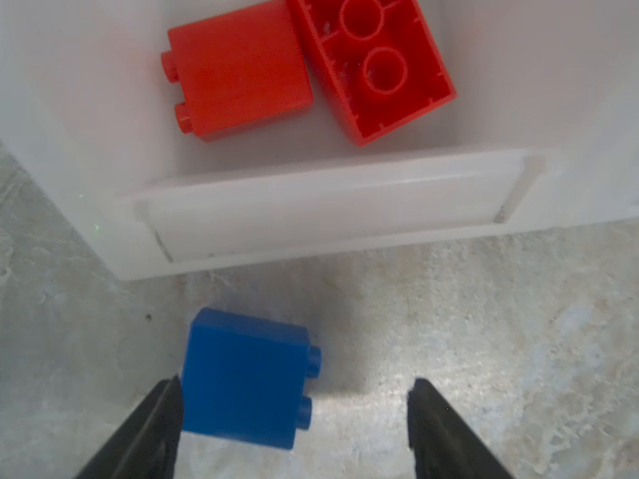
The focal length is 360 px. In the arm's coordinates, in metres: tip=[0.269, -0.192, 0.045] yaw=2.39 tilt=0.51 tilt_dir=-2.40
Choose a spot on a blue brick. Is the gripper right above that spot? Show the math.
Blue brick: at (247, 383)
Where the gripper would land: (294, 364)
Offset right in the picture ≈ -0.014 m
Offset up in the picture ≈ -0.005 m
Picture right, in the arm's axes = (cos(yaw), sin(yaw)) = (cos(2.39), sin(2.39)) = (-0.731, 0.683)
Picture up, in the arm's axes = (-sin(yaw), cos(yaw)) = (-0.683, -0.731)
Move = offset right × picture right + offset up × picture up = -0.014 × (-0.731, 0.683) + (-0.005) × (-0.683, -0.731) = (0.014, -0.006) m
New position = tip + move = (0.269, -0.192) + (0.014, -0.006) = (0.283, -0.198) m
Length of the move = √(0.014² + (-0.006)²) = 0.015 m
Lined up (within 0.02 m)? 0.015 < 0.02, so yes
